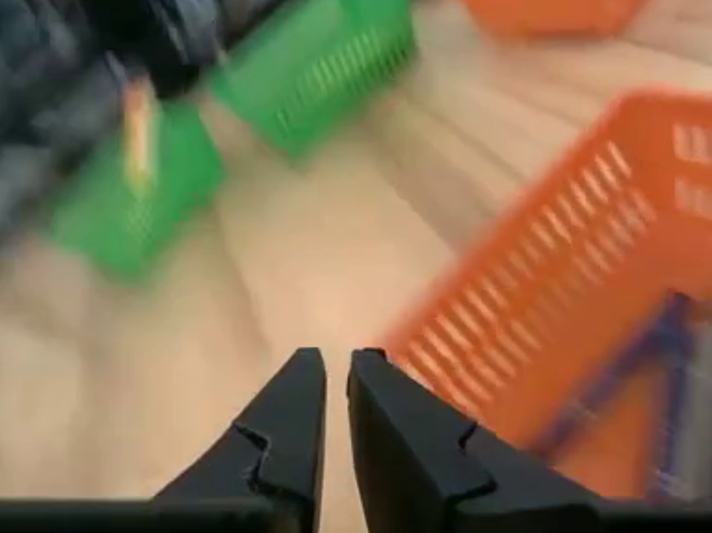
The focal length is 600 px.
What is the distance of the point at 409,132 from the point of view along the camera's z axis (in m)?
0.402

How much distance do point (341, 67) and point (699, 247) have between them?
0.272 metres

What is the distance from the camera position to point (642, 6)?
35.9 cm

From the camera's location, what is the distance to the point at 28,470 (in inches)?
15.24

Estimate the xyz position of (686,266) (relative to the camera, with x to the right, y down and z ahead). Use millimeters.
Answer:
(121, 0, 238)

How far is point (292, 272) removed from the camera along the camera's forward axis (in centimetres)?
37.2

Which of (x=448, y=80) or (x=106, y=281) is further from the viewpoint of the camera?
(x=106, y=281)

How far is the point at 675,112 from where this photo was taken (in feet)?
0.730

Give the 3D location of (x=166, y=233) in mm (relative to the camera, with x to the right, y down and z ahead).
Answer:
(-154, -27, 472)

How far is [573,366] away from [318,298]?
15.0 centimetres

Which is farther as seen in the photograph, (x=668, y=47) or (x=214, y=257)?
(x=214, y=257)

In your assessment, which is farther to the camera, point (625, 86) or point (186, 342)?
point (186, 342)

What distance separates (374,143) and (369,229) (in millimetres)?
82

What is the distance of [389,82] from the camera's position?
457 millimetres

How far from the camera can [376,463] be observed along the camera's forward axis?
0.089 m

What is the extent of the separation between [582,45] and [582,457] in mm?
249

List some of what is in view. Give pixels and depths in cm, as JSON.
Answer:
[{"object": "pen bin", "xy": [660, 305], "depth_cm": 23.3}]

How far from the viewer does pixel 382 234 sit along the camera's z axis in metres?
0.350
